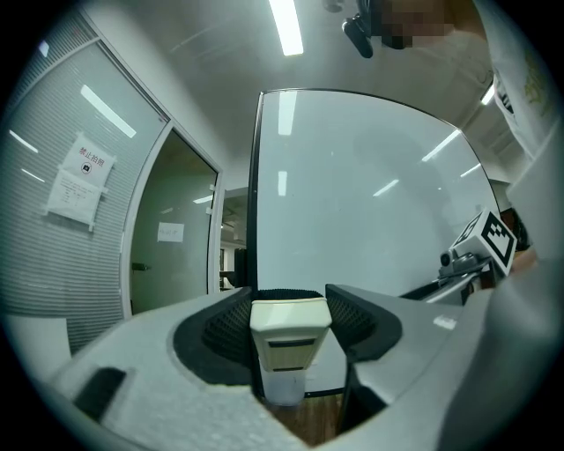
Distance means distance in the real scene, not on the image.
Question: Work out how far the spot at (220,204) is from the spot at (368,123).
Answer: 172.3 cm

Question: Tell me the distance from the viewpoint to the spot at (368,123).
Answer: 29.9 cm

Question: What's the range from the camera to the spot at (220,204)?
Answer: 163.6 cm

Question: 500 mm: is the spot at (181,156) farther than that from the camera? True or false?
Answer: true

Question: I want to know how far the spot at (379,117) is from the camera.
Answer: 30.8 cm

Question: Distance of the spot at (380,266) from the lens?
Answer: 21.0 cm

